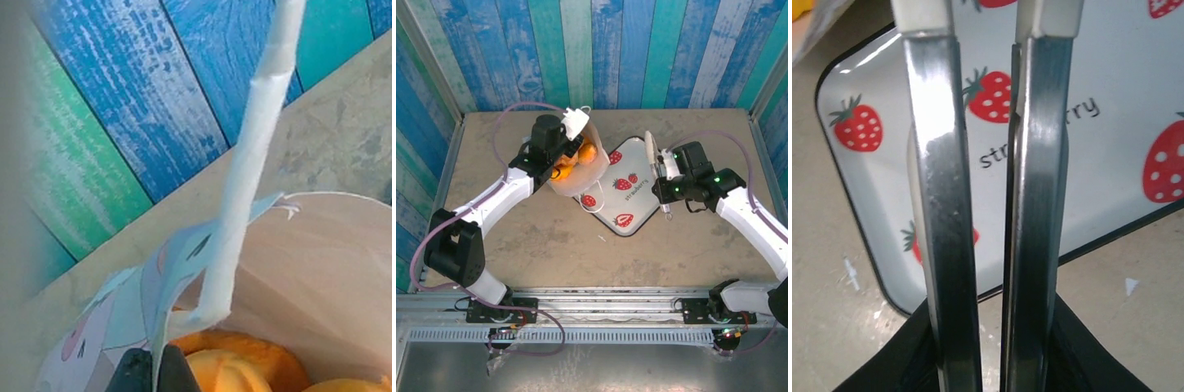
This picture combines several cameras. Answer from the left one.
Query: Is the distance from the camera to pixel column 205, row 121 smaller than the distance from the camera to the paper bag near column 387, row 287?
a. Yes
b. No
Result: b
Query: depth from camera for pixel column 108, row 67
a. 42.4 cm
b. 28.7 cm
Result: a
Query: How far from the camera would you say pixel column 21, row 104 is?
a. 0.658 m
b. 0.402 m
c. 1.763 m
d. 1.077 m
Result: b
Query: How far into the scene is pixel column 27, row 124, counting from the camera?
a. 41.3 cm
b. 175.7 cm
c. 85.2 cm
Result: a
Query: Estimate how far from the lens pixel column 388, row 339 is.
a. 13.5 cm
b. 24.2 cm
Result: a
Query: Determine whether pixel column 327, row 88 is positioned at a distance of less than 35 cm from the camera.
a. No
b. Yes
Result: a
